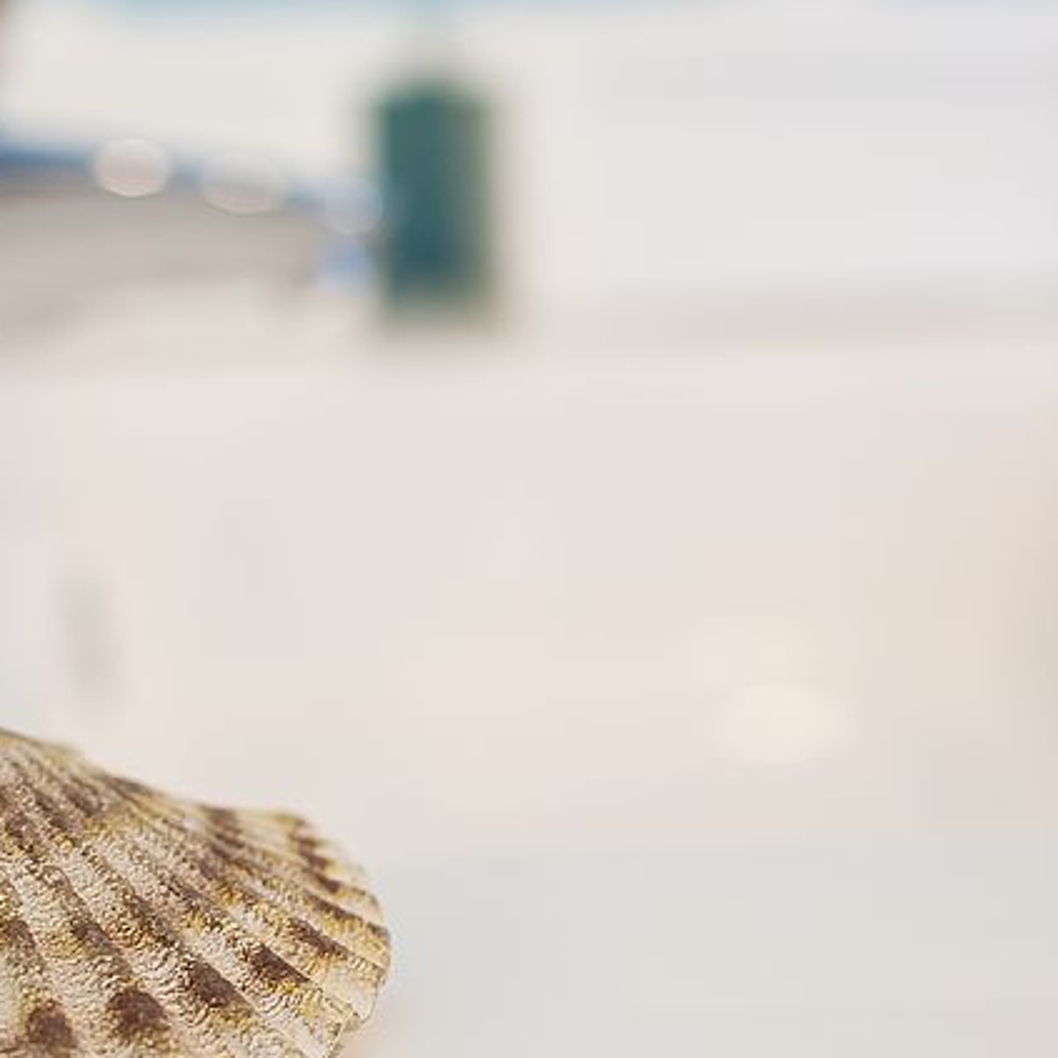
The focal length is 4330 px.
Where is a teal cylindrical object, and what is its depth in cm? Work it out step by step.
Location: (436, 196)
Opposite edges: (431, 76), (441, 308)
Size in pixels = sqrt((441 - 431)^2 + (308 - 76)^2) = 232 px
Actual size ≈ 6.5 cm
Distance = focal length * actual size / size in pixels = 4330 * 6.5 / 232 = 121.3 cm
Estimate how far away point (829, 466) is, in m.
0.95
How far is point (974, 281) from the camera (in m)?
1.06
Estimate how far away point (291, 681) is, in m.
0.89
